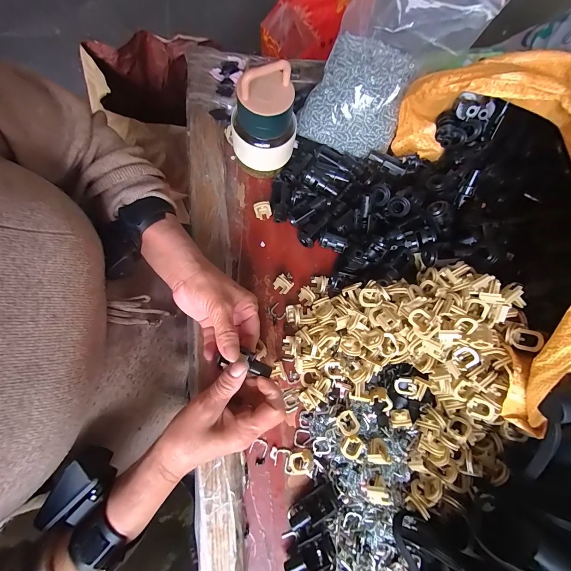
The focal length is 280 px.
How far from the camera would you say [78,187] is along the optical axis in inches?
11.04

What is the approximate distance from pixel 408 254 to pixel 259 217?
0.197 m

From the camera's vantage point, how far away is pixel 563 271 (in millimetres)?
320

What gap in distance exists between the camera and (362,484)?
306mm

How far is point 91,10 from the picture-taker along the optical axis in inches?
58.90

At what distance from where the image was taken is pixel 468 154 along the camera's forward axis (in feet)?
1.233

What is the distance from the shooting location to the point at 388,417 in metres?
0.333

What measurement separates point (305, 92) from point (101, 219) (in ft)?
0.998

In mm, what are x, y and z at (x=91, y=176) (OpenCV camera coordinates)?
(-191, -108, 278)

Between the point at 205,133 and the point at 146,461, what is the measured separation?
0.380m

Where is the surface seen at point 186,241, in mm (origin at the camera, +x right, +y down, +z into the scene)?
(-101, -45, 287)

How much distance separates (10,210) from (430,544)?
1.454 ft

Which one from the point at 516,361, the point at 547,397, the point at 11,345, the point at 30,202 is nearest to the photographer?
the point at 11,345

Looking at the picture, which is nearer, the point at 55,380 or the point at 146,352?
the point at 55,380

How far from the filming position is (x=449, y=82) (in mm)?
272

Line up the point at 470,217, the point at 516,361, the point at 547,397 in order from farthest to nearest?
1. the point at 470,217
2. the point at 516,361
3. the point at 547,397

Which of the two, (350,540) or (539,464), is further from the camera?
(350,540)

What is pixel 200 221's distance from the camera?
354 mm

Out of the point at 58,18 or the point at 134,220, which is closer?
the point at 134,220

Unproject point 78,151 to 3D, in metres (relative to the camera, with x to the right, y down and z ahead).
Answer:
(-0.195, -0.126, 0.266)

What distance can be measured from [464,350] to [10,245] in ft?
1.365

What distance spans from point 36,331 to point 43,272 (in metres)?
0.041

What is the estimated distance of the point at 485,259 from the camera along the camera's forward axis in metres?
0.319
